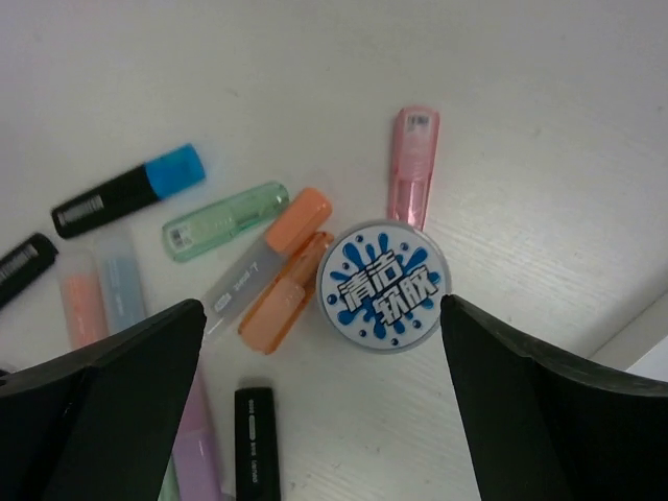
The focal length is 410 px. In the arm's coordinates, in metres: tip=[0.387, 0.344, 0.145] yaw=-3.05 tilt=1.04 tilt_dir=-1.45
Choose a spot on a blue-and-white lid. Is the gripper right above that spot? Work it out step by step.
Blue-and-white lid: at (383, 277)
Spot straight below the gripper: (330, 310)
Error right in the picture ~ 0.024 m
Error up in the picture ~ 0.015 m
Picture right, in the arm's axes = (cos(yaw), sin(yaw)) = (cos(-3.05), sin(-3.05)) = (-0.996, -0.091)
Picture up, in the arm's axes = (-sin(yaw), cos(yaw)) = (0.091, -0.996)
Move = error right * picture right + error up * picture up = 0.024 * (-0.996, -0.091) + 0.015 * (0.091, -0.996) = (-0.023, -0.017) m
Target = tip + move = (0.387, 0.344) + (-0.023, -0.017) = (0.364, 0.327) m
Distance to move = sqrt((-0.023)**2 + (-0.017)**2) = 0.029 m
Lined up (within 0.02 m)? 0.029 >= 0.02, so no
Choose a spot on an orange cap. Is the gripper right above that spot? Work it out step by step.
Orange cap: at (309, 209)
Spot straight below the gripper: (330, 310)
Error right in the picture ~ -0.016 m
Error up in the picture ~ 0.063 m
Picture right, in the arm's axes = (cos(yaw), sin(yaw)) = (cos(-3.05), sin(-3.05)) = (-0.996, -0.091)
Picture up, in the arm's axes = (-sin(yaw), cos(yaw)) = (0.091, -0.996)
Move = error right * picture right + error up * picture up = -0.016 * (-0.996, -0.091) + 0.063 * (0.091, -0.996) = (0.022, -0.061) m
Target = tip + move = (0.387, 0.344) + (0.022, -0.061) = (0.409, 0.283) m
Distance to move = sqrt(0.022**2 + (-0.061)**2) = 0.065 m
Lined up (within 0.02 m)? 0.065 >= 0.02, so no
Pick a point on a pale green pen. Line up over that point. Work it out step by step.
Pale green pen: at (198, 232)
Spot straight below the gripper: (330, 310)
Error right in the picture ~ -0.088 m
Error up in the picture ~ 0.051 m
Picture right, in the arm's axes = (cos(yaw), sin(yaw)) = (cos(-3.05), sin(-3.05)) = (-0.996, -0.091)
Picture up, in the arm's axes = (-sin(yaw), cos(yaw)) = (0.091, -0.996)
Move = error right * picture right + error up * picture up = -0.088 * (-0.996, -0.091) + 0.051 * (0.091, -0.996) = (0.092, -0.043) m
Target = tip + move = (0.387, 0.344) + (0.092, -0.043) = (0.479, 0.301) m
Distance to move = sqrt(0.092**2 + (-0.043)**2) = 0.102 m
Lined up to begin with (within 0.02 m)? 0.102 >= 0.02, so no
